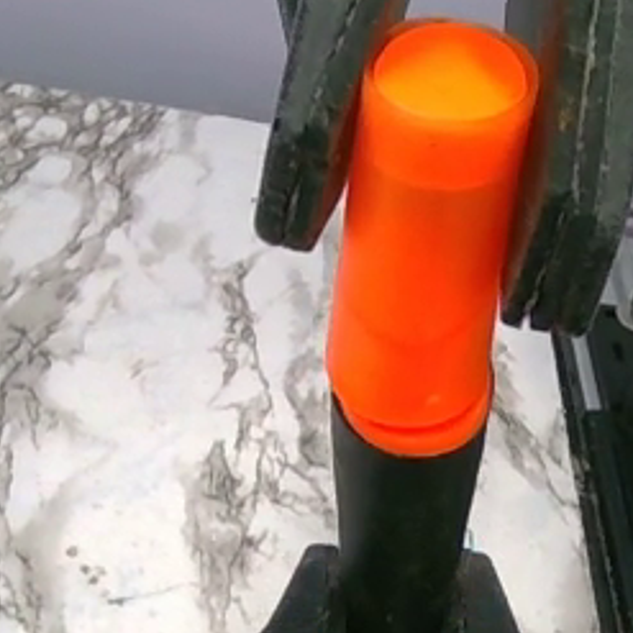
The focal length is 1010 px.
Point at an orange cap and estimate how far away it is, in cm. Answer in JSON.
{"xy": [449, 93], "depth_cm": 8.1}
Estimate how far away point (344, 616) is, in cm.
11.7
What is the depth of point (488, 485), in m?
0.583
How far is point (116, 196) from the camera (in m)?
0.653
